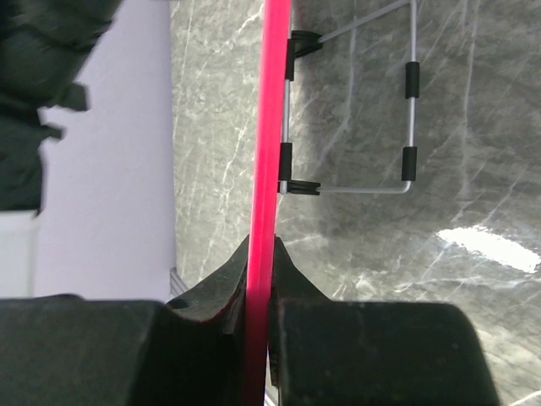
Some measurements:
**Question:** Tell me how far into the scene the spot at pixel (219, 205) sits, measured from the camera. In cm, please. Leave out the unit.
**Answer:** 57.5

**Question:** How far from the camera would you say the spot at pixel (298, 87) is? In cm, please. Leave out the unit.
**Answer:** 37.2

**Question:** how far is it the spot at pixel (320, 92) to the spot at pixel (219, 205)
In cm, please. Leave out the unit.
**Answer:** 29.6

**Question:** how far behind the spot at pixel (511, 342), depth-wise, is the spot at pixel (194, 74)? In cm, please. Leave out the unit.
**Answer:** 34.1

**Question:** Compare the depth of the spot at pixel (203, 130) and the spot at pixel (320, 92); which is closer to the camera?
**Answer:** spot at pixel (320, 92)

